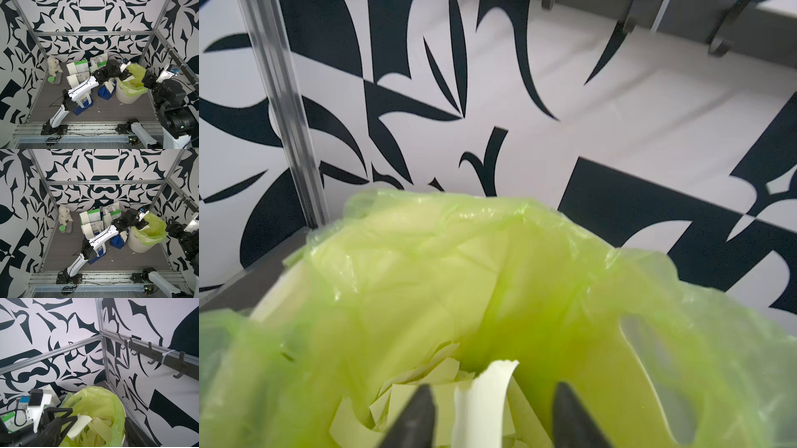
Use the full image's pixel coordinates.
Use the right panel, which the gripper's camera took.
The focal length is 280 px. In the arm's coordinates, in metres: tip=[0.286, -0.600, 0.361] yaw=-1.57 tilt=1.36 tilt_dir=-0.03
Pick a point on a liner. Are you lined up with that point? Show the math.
Liner: pixel (556, 281)
Going straight down, the gripper lands at: (473, 438)
Error right in the image ≈ 0.074 m
Error up in the image ≈ 0.129 m
Image right, in the arm's axes = (cos(yaw), sin(yaw)) = (cos(-1.57), sin(-1.57)) = (0.001, -1.000)
Image up, in the arm's axes = (-sin(yaw), cos(yaw)) = (1.000, 0.001)
Move = error right × image right + error up × image up = 0.074 × (0.001, -1.000) + 0.129 × (1.000, 0.001) = (0.129, -0.074) m
New position = tip + move = (0.286, -0.600) + (0.129, -0.074) = (0.415, -0.674) m
Distance to move = √(0.129² + (-0.074)²) = 0.149 m
Lined up (within 0.02 m)? 0.149 ≥ 0.02, so no
